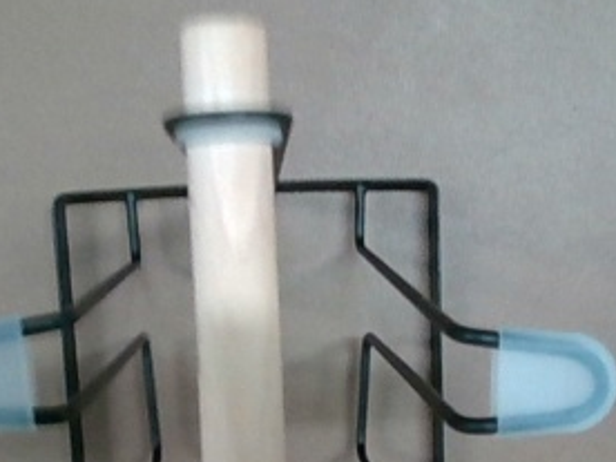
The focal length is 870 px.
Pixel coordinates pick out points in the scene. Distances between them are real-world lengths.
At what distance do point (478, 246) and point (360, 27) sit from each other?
8.6 centimetres

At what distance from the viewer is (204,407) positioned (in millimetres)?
138

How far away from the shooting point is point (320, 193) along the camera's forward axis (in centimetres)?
30.9

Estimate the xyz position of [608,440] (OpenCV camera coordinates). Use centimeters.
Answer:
(11.0, 7.7, 31.1)

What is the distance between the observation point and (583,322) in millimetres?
311

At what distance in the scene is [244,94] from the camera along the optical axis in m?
0.136

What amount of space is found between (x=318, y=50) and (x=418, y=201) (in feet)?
0.206

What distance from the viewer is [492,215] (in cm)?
31.1

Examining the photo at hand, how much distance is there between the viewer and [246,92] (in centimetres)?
13.6

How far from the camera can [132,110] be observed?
1.007 feet

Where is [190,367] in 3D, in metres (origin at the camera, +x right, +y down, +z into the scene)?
(-0.042, 0.049, 0.306)

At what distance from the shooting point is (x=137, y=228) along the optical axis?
30.4 centimetres

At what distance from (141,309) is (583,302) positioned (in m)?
0.158

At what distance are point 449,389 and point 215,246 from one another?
0.634 ft

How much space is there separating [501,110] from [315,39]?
69 mm

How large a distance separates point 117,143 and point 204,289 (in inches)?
7.13

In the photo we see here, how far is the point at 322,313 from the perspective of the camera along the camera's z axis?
0.308 m

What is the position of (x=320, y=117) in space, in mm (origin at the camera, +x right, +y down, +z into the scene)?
(4, -39, 309)
